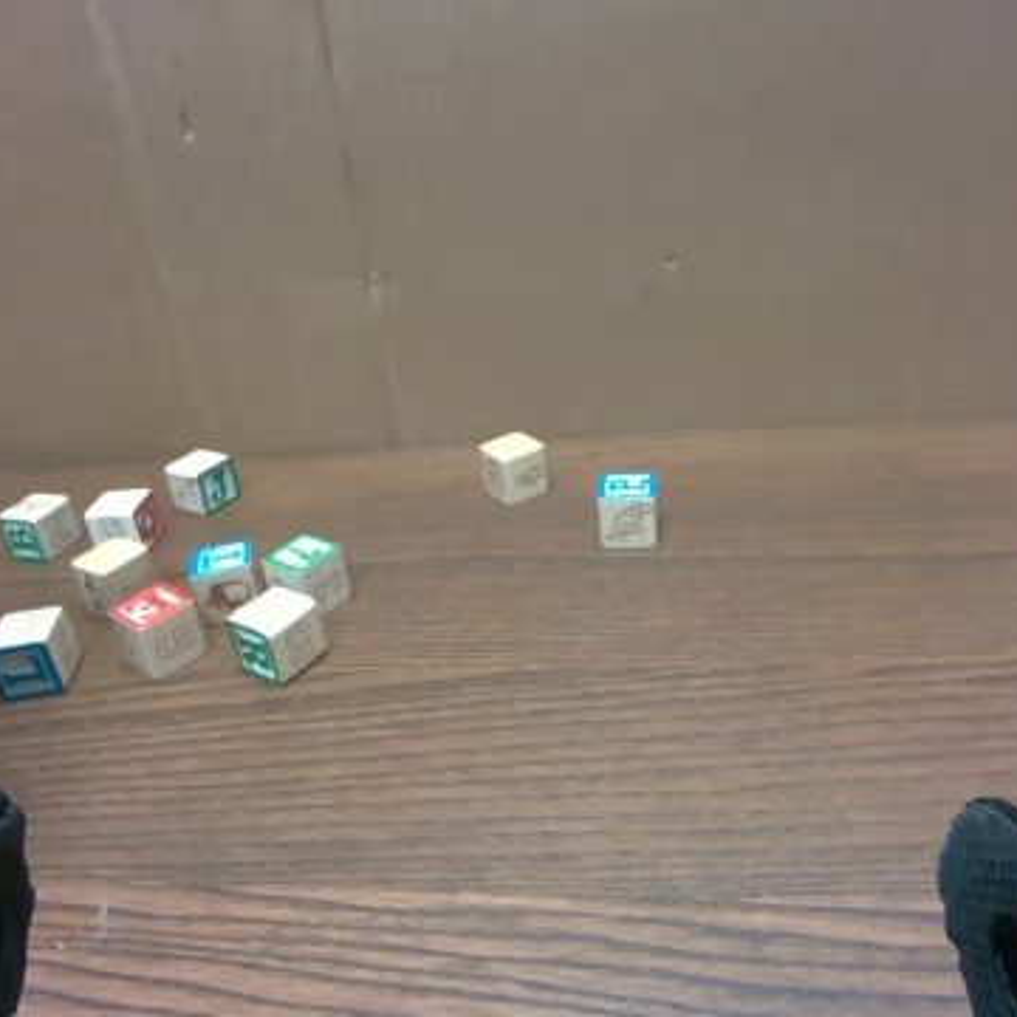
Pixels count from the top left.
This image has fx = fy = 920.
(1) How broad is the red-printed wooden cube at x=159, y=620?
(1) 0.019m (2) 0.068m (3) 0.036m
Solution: (3) 0.036m
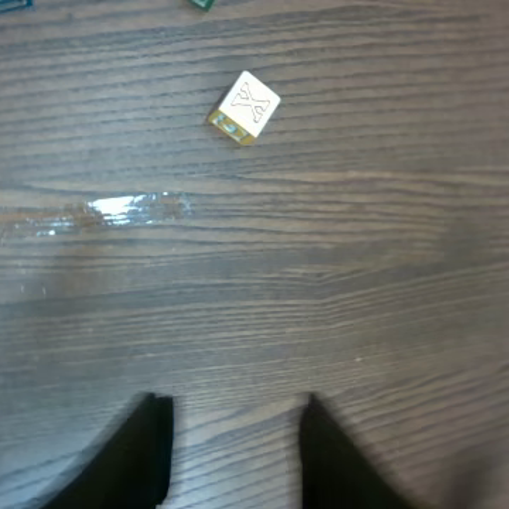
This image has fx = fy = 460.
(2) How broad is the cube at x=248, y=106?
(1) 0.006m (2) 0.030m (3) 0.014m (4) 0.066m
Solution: (2) 0.030m
